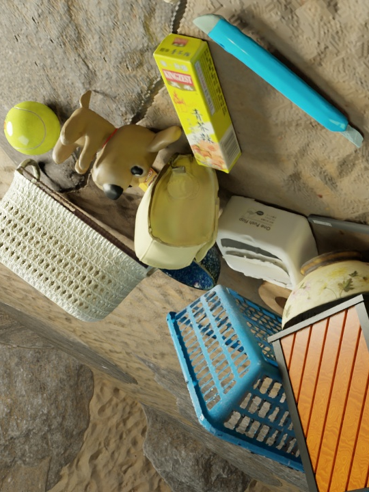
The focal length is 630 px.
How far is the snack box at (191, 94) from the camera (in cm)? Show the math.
Edges: (173, 33), (225, 172)
True size: about 14.0 cm
Size in pixels = sqrt((225 - 173)^2 + (172 - 33)^2) = 148 px
Depth = focal length * true size / size in pixels = 630 * 14.0 / 148 = 59.6 cm
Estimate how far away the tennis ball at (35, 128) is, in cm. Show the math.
Edges: (3, 128), (60, 128)
True size: about 7.0 cm
Size in pixels = 60 - 3 = 57 px
Depth = focal length * true size / size in pixels = 630 * 7.0 / 57 = 77.4 cm
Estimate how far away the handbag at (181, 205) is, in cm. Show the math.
Edges: (177, 154), (177, 269)
True size: about 13.2 cm
Size in pixels = 269 - 154 = 115 px
Depth = focal length * true size / size in pixels = 630 * 13.2 / 115 = 72.3 cm
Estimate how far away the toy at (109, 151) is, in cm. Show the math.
Edges: (66, 120), (155, 175)
True size: about 11.5 cm
Size in pixels = sqrt((155 - 66)^2 + (175 - 120)^2) = 105 px
Depth = focal length * true size / size in pixels = 630 * 11.5 / 105 = 69.0 cm
